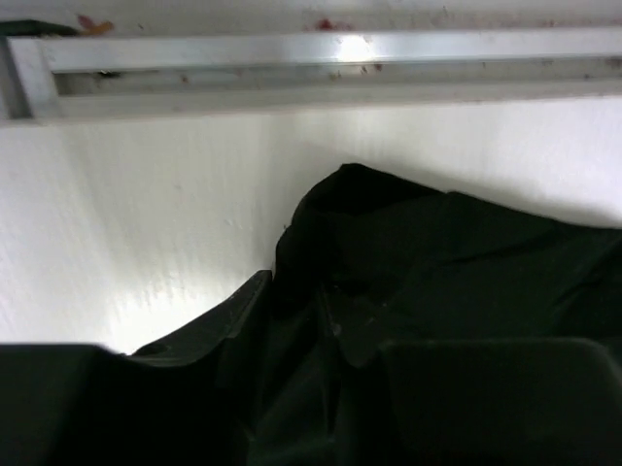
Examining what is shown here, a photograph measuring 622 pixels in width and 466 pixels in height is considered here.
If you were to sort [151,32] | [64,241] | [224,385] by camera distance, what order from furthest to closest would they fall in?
[64,241], [151,32], [224,385]

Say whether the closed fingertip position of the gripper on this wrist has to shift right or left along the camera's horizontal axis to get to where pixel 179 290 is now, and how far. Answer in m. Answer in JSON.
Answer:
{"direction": "left", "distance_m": 0.050}

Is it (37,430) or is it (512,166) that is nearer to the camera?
(37,430)

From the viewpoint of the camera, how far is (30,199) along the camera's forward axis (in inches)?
5.46

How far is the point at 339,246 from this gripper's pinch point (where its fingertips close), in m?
0.021

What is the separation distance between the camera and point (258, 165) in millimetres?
139

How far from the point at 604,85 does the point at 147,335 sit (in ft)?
0.685

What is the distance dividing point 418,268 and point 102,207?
12.6 centimetres

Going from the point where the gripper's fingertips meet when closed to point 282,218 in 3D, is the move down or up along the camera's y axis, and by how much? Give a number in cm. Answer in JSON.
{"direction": "up", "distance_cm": 2.4}

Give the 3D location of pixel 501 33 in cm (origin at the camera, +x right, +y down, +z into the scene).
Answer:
(6.5, -7.1, 13.1)

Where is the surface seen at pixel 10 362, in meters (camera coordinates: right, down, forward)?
(-0.026, 0.011, 0.033)

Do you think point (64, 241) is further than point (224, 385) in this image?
Yes

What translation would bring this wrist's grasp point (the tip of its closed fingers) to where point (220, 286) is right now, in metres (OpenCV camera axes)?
(-0.033, 0.004, 0.009)

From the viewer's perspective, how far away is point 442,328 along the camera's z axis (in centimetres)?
17.5

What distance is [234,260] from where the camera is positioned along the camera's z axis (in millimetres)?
154

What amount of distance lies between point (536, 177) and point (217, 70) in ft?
0.422

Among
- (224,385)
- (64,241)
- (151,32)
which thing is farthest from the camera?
(64,241)

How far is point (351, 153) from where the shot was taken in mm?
141

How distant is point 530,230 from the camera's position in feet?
0.523

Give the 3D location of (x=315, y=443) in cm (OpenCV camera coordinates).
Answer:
(0.1, 9.1, 16.8)

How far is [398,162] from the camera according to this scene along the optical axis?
144mm

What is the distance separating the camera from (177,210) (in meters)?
0.143

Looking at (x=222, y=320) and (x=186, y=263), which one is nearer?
(x=222, y=320)

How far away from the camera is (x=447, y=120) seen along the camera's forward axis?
139 millimetres

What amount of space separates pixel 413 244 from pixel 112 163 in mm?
118

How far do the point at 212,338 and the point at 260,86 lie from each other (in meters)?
0.089
